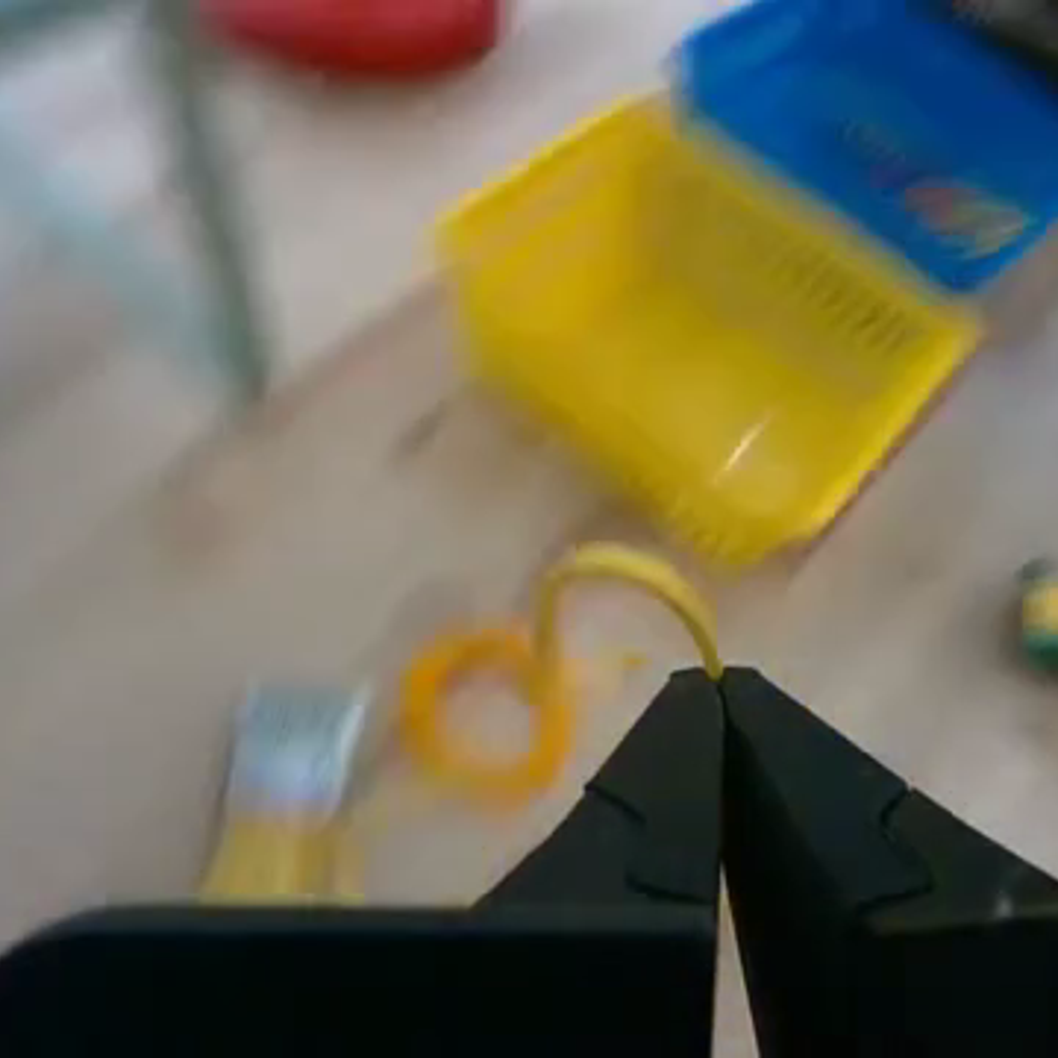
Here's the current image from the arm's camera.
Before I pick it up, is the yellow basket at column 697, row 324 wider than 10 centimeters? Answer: yes
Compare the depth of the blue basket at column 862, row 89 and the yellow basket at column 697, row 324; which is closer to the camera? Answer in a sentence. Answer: Of the blue basket at column 862, row 89 and the yellow basket at column 697, row 324, the shallower in depth is the yellow basket.
